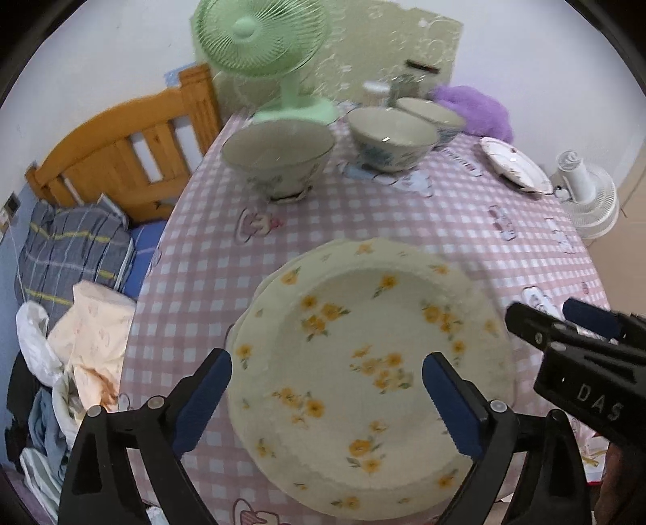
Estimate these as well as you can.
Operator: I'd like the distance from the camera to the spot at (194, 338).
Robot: Roughly 0.198 metres from the viewpoint.
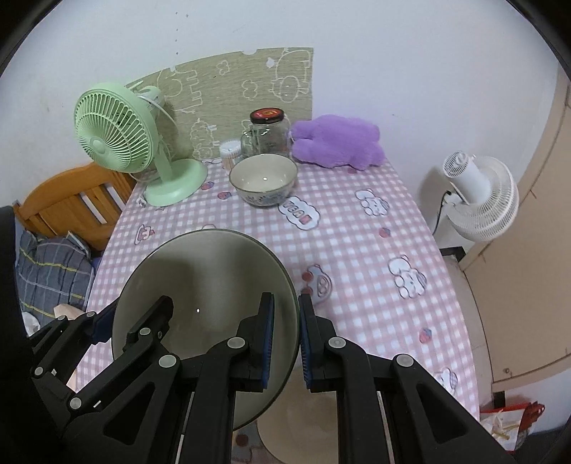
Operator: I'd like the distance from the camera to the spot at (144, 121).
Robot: Roughly 0.270 metres from the viewpoint.
